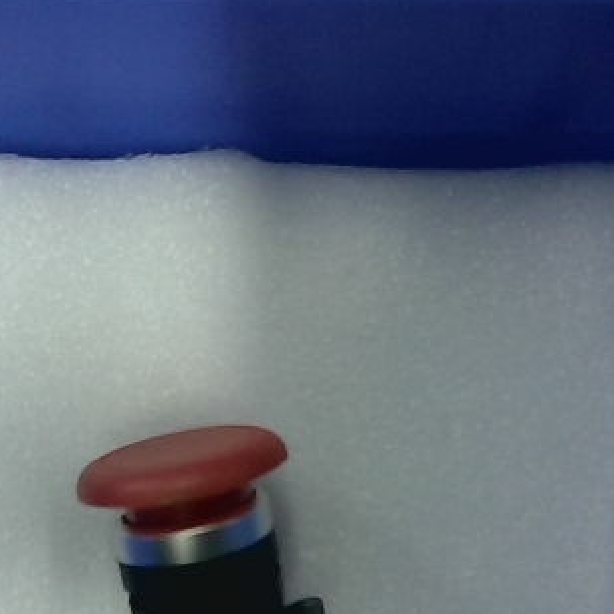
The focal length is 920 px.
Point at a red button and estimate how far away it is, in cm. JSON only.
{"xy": [189, 478], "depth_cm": 15.2}
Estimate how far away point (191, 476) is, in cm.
15.2
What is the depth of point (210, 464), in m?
0.154
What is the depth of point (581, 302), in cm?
18.1
